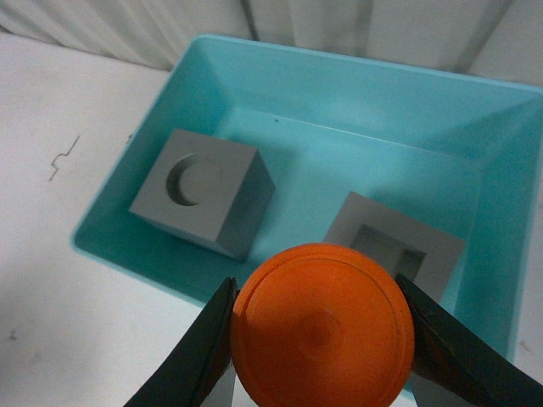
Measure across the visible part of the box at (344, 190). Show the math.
Actual size ≈ 31.2 cm
Edge pixels: (124, 151), (526, 224)
Size in the image = √((526 − 124)² + (224 − 151)²) = 409 px
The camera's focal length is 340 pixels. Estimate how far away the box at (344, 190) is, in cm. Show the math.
Depth = focal length × actual size ÷ size in the image = 340 × 31.2 ÷ 409 = 25.9 cm
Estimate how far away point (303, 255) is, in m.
0.088
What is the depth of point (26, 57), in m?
0.541
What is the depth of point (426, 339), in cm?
7.6
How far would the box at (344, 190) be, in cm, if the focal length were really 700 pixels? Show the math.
Depth = focal length × actual size ÷ size in the image = 700 × 31.2 ÷ 409 = 53.4 cm
